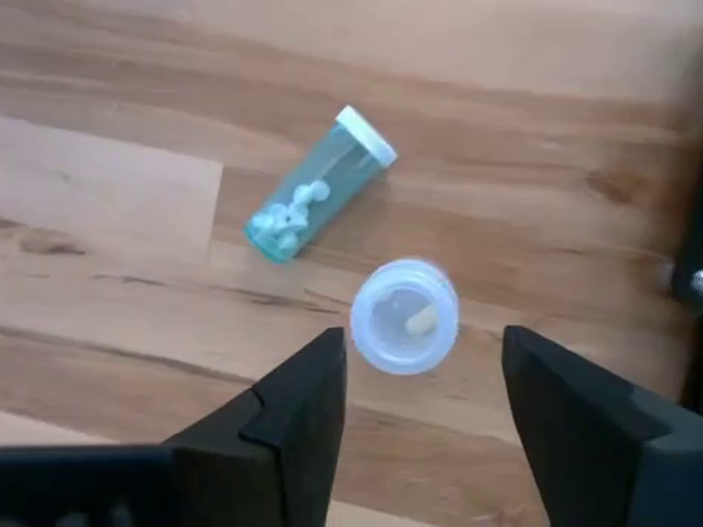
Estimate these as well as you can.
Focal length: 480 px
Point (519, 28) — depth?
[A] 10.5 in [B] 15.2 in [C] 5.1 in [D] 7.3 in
D

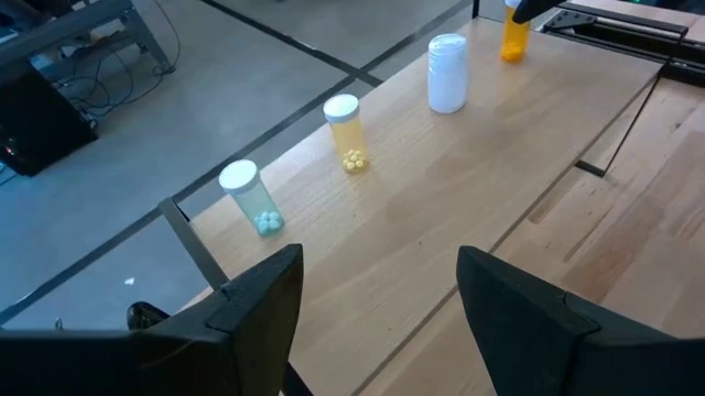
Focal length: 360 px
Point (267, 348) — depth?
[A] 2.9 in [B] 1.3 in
A

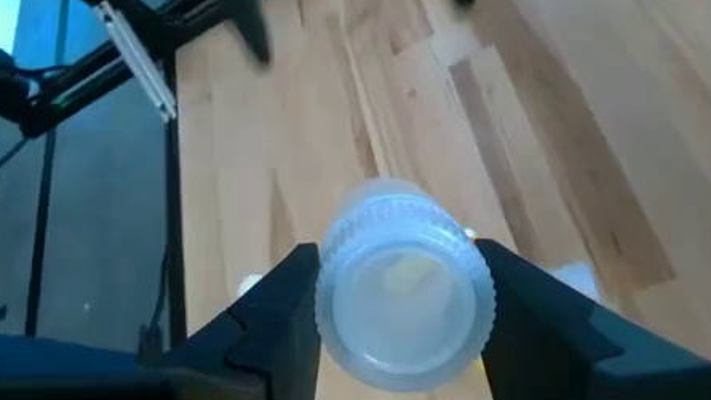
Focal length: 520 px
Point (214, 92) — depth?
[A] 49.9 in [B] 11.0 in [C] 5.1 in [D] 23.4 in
D

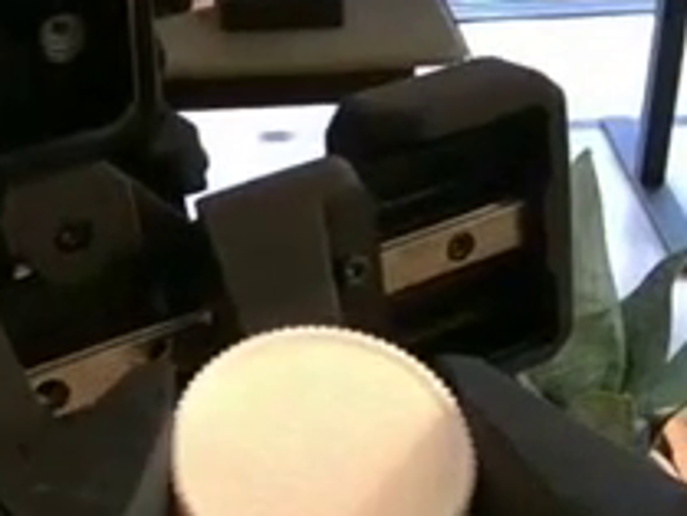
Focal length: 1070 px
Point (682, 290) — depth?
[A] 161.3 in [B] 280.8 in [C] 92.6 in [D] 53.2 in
C

